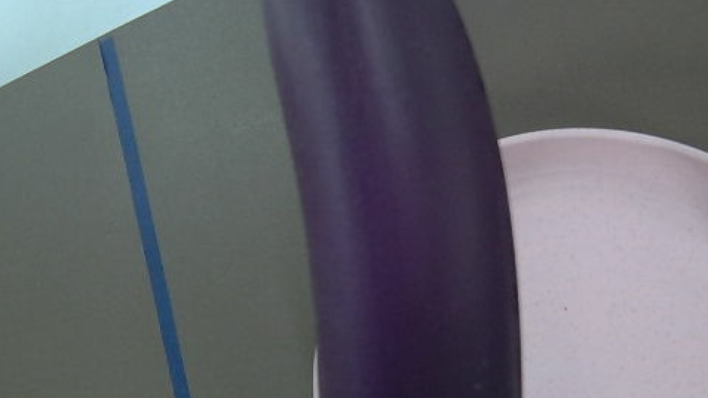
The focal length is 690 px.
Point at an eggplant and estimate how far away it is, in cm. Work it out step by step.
Position in the image: (385, 104)
Opposite edges: (306, 228), (507, 204)
Span in pixels = √((507 - 306)² + (228 - 204)²) = 202 px
Actual span ≈ 2.9 cm
Depth = focal length · actual span / span in pixels = 690 · 2.9 / 202 = 9.9 cm
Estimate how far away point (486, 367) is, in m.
0.092
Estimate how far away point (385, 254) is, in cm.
9.0
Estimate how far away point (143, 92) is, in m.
0.353
